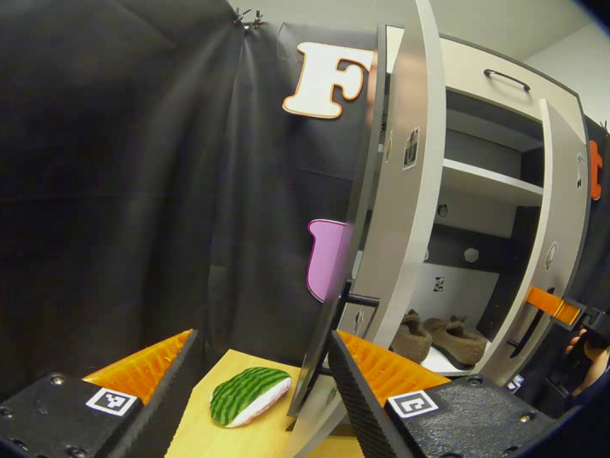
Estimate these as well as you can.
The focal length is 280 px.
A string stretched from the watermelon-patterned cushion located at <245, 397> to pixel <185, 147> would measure 69.0cm.
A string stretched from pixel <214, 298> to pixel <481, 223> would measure 84.7cm.
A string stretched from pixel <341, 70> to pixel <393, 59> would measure 39.4cm.
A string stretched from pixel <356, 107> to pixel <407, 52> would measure 53.0cm.
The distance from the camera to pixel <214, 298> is 81.5cm.
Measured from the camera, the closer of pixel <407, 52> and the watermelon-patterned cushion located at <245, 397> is pixel <407, 52>.
